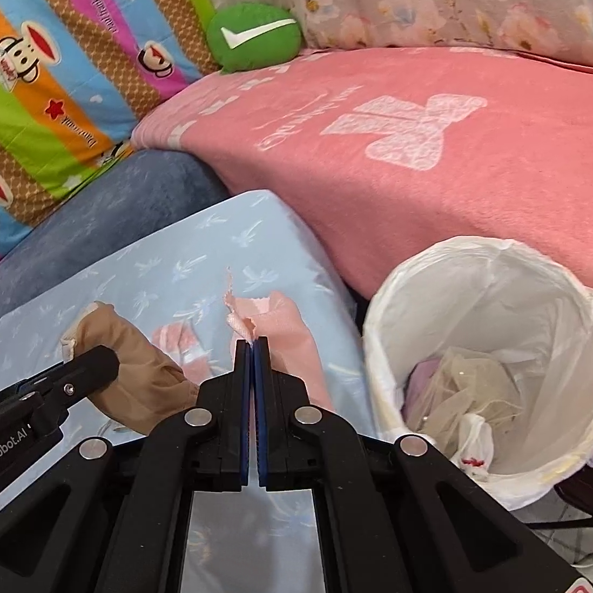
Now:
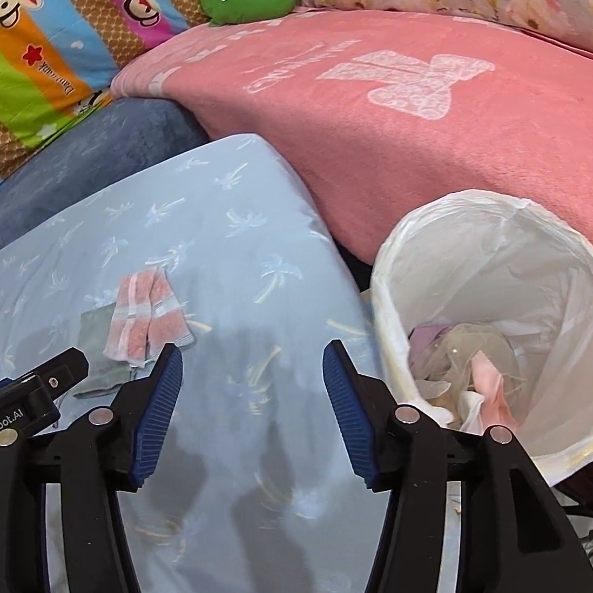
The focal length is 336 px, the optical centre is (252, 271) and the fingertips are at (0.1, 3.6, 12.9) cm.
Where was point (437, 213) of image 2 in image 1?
[425, 262]
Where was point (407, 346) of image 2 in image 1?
[393, 382]
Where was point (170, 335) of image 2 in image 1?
[197, 378]
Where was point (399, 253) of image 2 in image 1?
[390, 301]
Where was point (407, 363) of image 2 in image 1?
[394, 397]
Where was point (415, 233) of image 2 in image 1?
[405, 282]
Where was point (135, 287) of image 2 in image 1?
[165, 338]
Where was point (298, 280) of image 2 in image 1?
[305, 329]
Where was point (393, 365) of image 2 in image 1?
[380, 400]
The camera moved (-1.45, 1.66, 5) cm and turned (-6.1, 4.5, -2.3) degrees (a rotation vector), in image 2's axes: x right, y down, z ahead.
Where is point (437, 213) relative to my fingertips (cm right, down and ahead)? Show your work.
Match in image 1: (425, 262)
Lens distortion: too large to triangulate
Depth by eye ≈ 25.9 cm
Right of the camera ≈ 16.2 cm
Down from the camera ≈ -5.1 cm
From the fingertips = (right, down, depth) - fingertips = (16.2, -5.1, 25.9) - (0.1, 3.6, 12.9) = (16.1, -8.7, 13.0) cm
Between the fingers? no
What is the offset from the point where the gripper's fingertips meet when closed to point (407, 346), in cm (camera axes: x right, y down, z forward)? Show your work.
Match in image 1: (393, 382)
Lens distortion: large, but it mostly cancels out here
Without the rotation = (393, 382) rotated by (6.1, -4.5, 2.3) degrees = (356, 346)
Shift in x = 356 - 407 = -51 px
Pixels from centre = 356 - 252 = 104 px
Depth = (focal length * move right - pixels from centre * move ahead) / shift = (336 * (-1.45) - 104 * 5) / (-51) = (-487.2 - 520) / (-51) = -1007.2 / (-51) = 19.7 cm
Right of the camera ≈ 10.0 cm
Down from the camera ≈ 4.9 cm
From the fingertips = (right, down, depth) - fingertips = (10.0, 4.9, 19.7) - (0.1, 3.6, 12.9) = (9.9, 1.3, 6.8) cm
Between the fingers? no
